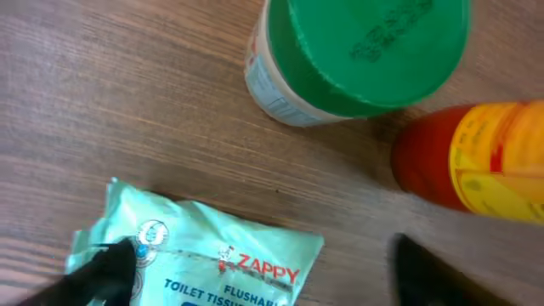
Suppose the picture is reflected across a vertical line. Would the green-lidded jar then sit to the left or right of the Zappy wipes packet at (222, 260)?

left

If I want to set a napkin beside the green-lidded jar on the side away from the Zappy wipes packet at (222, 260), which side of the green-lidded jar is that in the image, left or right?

right

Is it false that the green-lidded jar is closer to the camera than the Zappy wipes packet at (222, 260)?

no

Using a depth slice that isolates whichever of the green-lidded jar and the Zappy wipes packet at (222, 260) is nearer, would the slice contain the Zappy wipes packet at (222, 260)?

no

